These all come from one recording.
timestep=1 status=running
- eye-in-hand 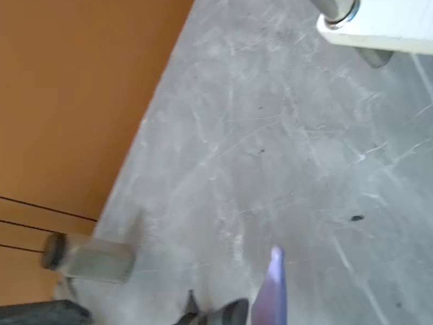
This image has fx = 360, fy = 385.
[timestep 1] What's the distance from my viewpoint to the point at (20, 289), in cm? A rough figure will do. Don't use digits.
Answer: Sixty-six centimetres
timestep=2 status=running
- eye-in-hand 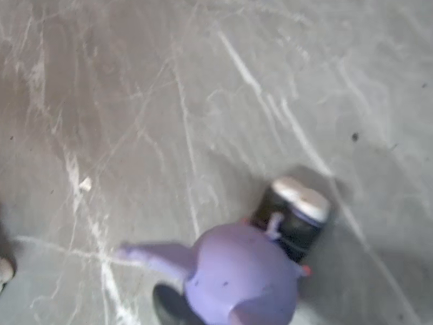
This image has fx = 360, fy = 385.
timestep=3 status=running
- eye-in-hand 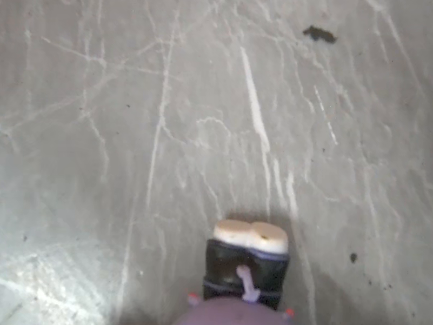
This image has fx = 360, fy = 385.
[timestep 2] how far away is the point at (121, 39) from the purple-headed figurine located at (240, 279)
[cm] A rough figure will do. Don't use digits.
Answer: Thirteen centimetres
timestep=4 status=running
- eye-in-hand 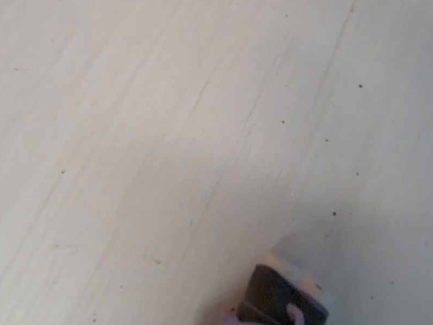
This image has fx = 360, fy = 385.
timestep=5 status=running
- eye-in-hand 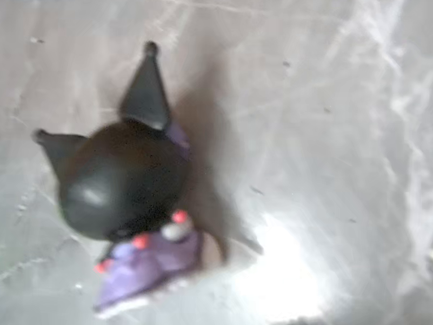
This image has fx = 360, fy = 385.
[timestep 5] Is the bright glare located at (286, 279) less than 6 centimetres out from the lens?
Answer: No
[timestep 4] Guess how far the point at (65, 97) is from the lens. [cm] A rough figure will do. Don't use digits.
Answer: Twelve centimetres
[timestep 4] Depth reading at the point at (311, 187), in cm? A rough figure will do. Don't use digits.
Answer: Twelve centimetres
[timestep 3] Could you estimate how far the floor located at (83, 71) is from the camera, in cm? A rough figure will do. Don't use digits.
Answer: Twelve centimetres
